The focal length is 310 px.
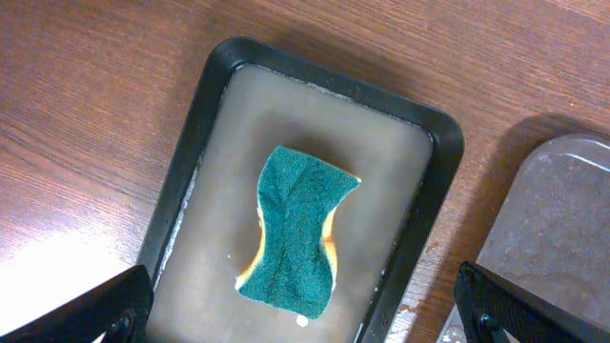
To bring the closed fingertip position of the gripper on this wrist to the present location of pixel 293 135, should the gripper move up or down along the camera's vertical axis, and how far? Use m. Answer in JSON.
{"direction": "up", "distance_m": 0.063}

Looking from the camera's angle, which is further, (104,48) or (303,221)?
(104,48)

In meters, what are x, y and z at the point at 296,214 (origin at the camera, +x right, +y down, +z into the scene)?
(-0.006, 0.031, 0.225)

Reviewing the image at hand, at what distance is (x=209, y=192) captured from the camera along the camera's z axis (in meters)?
0.256

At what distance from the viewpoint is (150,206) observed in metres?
0.260

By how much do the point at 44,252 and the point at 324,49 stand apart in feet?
0.969

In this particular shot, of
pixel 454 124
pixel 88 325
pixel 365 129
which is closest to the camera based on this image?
pixel 88 325

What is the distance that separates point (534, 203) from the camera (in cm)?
25.2

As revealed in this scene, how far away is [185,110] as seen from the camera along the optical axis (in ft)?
0.842

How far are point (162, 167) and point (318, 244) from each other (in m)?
0.145

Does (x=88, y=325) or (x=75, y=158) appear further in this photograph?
(x=75, y=158)

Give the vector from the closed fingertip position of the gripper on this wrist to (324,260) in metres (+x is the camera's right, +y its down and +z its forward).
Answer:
(0.015, 0.031, 0.131)

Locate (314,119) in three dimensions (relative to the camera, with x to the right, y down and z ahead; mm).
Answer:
(7, -42, 250)

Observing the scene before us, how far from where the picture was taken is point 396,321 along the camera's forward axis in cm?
26.0

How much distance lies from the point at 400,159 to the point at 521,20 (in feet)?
0.492

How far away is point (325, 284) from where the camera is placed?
226 millimetres

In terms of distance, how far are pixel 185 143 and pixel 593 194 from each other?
12.90 inches

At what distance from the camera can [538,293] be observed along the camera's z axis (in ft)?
0.837

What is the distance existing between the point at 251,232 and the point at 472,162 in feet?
0.628

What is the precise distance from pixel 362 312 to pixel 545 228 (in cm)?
16.6

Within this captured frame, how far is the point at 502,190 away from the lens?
25.3 centimetres

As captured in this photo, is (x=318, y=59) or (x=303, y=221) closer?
(x=303, y=221)

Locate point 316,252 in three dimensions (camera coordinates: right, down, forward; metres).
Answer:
(0.008, 0.059, 0.226)

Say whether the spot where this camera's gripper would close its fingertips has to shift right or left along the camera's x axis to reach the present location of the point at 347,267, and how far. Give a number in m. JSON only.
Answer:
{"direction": "right", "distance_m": 0.036}

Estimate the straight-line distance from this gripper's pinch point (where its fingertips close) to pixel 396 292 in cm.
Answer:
16.2

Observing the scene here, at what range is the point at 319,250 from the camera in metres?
0.226

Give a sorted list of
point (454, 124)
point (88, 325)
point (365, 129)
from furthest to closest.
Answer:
point (365, 129) > point (454, 124) > point (88, 325)
